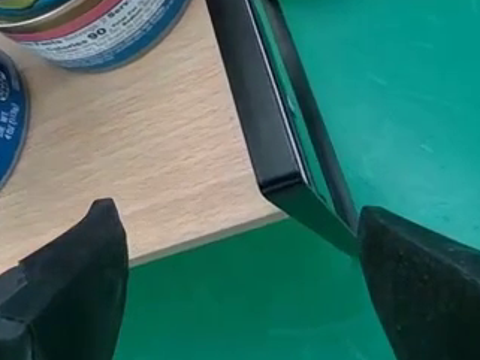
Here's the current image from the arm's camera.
How far ahead of your fingertips is the blue-and-red labelled can at [93, 35], counting only the way the gripper faces (mm)? Leave out the unit.
67
According to the camera on the gripper, do we move up or down to point at the blue-and-red labelled can at [93, 35]?
up
How far must the arm move sideways so the gripper is aligned with the blue-and-red labelled can at [93, 35] (mm)? Leave out the unit. Count left as positive.
+45
